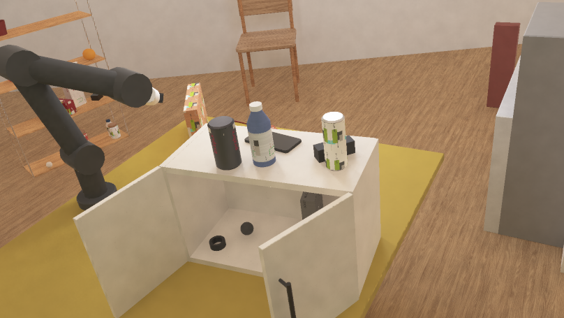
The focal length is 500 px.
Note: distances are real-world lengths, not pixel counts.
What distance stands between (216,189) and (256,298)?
387 mm

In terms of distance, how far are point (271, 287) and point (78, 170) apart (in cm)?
93.5

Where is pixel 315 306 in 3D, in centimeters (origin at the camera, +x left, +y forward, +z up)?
(-7.6, 115.0, -34.0)

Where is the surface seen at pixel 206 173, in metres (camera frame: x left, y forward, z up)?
(0.188, 1.249, -0.037)

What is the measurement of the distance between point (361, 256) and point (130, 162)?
115.0 centimetres

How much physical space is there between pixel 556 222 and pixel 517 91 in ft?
2.05

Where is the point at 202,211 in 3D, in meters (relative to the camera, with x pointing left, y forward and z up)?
(0.238, 1.489, -0.156)

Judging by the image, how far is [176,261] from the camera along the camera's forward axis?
1.43 metres

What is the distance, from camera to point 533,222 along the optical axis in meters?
2.17

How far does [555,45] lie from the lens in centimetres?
177.6

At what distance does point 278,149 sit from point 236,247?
0.36 metres

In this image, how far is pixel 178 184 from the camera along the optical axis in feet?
4.47

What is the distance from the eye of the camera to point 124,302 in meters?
1.31

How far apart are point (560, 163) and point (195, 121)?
1470 mm

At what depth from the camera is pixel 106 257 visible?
4.036ft

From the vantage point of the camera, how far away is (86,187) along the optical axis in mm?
1737

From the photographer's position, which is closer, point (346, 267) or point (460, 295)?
point (346, 267)

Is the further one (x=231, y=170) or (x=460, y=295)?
(x=460, y=295)

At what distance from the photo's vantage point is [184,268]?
4.731 ft

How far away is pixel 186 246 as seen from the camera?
1.43m
